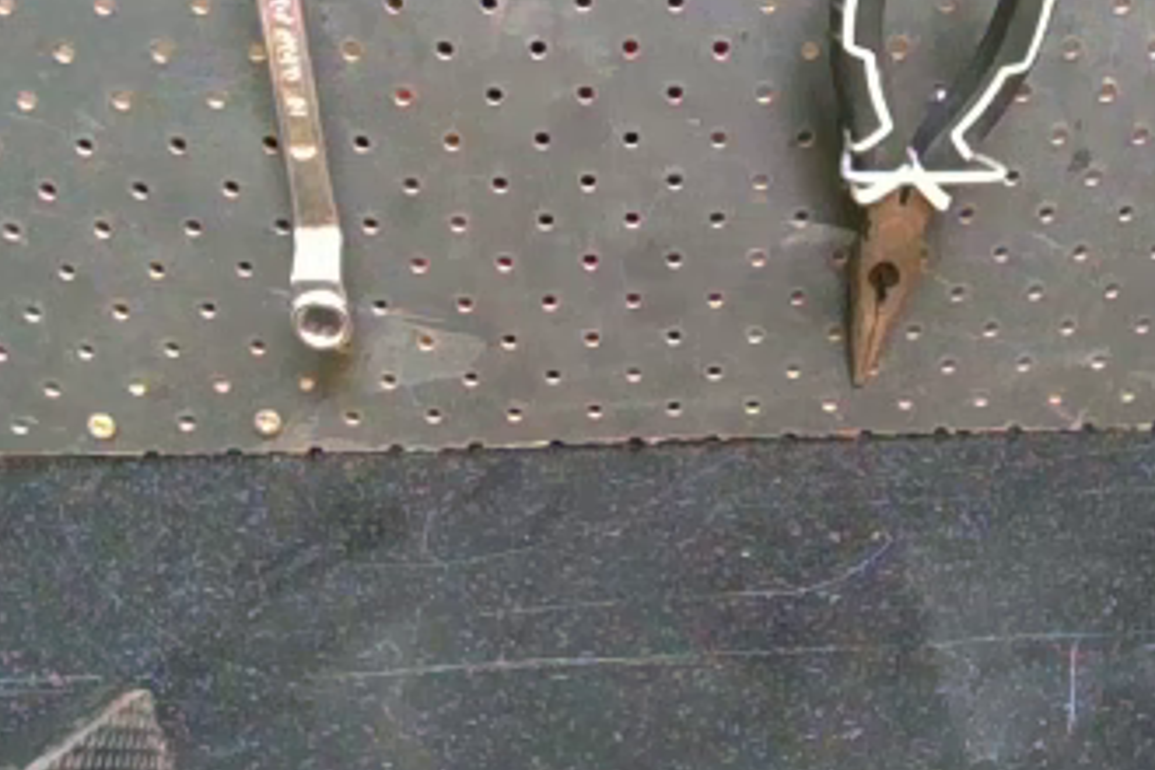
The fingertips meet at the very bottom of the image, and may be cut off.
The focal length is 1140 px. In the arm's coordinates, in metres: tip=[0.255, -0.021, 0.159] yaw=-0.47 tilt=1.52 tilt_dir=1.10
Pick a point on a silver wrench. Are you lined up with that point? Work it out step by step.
Silver wrench: at (278, 33)
Going straight down, the gripper lands: below the image
Error right in the image ~ -0.124 m
Error up in the image ~ 0.230 m
Image right, in the arm's axes = (cos(yaw), sin(yaw)) = (cos(-0.47), sin(-0.47)) = (0.892, -0.453)
Image up, in the arm's axes = (-sin(yaw), cos(yaw)) = (0.453, 0.892)
Move = error right * image right + error up * image up = -0.124 * (0.892, -0.453) + 0.230 * (0.453, 0.892) = (-0.006, 0.261) m
Target = tip + move = (0.255, -0.021) + (-0.006, 0.261) = (0.249, 0.240) m
Length of the move = sqrt((-0.006)**2 + 0.261**2) = 0.261 m
Lined up (within 0.02 m)? 0.261 >= 0.02, so no
